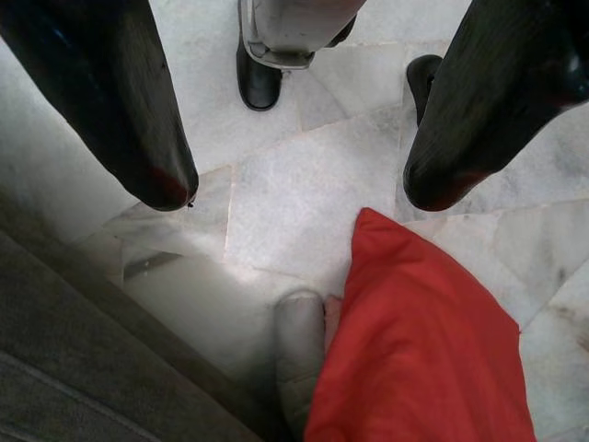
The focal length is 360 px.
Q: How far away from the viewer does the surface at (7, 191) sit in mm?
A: That's 578 millimeters.
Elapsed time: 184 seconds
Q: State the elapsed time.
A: The elapsed time is 184 seconds.
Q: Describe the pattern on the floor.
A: Pale tiles with grey marbling
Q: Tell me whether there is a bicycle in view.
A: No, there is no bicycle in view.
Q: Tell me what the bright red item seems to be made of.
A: It seems to be made of fabric.
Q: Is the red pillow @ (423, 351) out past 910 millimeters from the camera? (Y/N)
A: N
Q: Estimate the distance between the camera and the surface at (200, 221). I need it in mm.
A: Maybe 619 millimeters.
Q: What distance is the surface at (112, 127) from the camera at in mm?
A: I'd estimate 63 millimeters.
